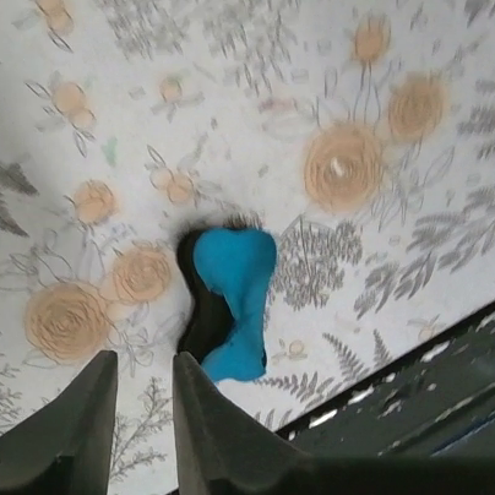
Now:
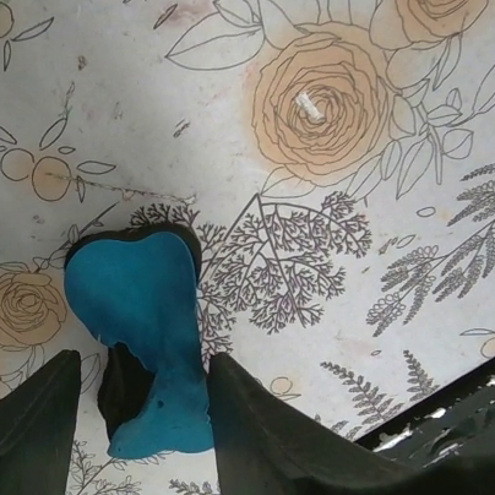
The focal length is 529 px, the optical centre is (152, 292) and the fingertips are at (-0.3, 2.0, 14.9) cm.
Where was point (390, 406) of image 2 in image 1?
[361, 369]
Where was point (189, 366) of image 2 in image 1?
[256, 319]
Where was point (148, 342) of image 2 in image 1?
[234, 299]
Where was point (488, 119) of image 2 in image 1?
[431, 189]
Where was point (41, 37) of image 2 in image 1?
[193, 105]
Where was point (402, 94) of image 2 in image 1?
[387, 168]
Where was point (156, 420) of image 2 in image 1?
[226, 355]
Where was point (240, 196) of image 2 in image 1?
[290, 216]
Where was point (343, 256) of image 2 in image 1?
[345, 262]
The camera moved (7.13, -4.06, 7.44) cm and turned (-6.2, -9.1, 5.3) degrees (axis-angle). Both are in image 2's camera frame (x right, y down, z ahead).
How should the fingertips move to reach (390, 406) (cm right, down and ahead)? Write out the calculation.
Same point in image 1: (361, 369)
Lens distortion: small
With the camera's turn undone = (361, 369) rotated by (6.2, 9.1, -5.3) degrees = (467, 290)
Parallax in y = 290 − 406 = -116 px
Pixels from centre = 290 − 292 = -2 px
Depth = (focal length × move down − pixels from centre × move ahead) ÷ parallax = (529 × (-4.06) − (-2) × 7.44) ÷ (-116) = (-2147.74 − (-14.88)) ÷ (-116) = -2132.86 ÷ (-116) = 18.4 cm
Right of the camera = (x − centre x) × depth ÷ focal length = (390 − 152) × 18.4 ÷ 529 = 8.3 cm
Down from the camera = (y − centre y) × depth ÷ focal length = (406 − 292) × 18.4 ÷ 529 = 4.0 cm
From the fingertips = (right, down, depth) − fingertips = (8.3, 4.0, 18.4) − (-0.3, 2.0, 14.9) = (8.6, 2.0, 3.5) cm
If I closed now, would that point be between the fingertips? no
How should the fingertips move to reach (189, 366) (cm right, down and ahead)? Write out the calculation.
Same point in image 1: (256, 319)
Lens distortion: small
With the camera's turn undone = (256, 319) rotated by (6.2, 9.1, -5.3) degrees = (347, 247)
Parallax in x = 347 − 189 = 158 px
Pixels from centre = 347 − 152 = 195 px
Depth = (focal length × move right − pixels from centre × move ahead) ÷ parallax = (529 × 7.13 − 195 × 7.44) ÷ 158 = (3771.77 − 1450.8) ÷ 158 = 2320.97 ÷ 158 = 14.7 cm
Right of the camera = (x − centre x) × depth ÷ focal length = (189 − 152) × 14.7 ÷ 529 = 1.0 cm
Down from the camera = (y − centre y) × depth ÷ focal length = (366 − 292) × 14.7 ÷ 529 = 2.1 cm
From the fingertips = (right, down, depth) − fingertips = (1.0, 2.1, 14.7) − (-0.3, 2.0, 14.9) = (1.3, 0.1, -0.2) cm
If I closed now, would that point be between the fingertips? yes
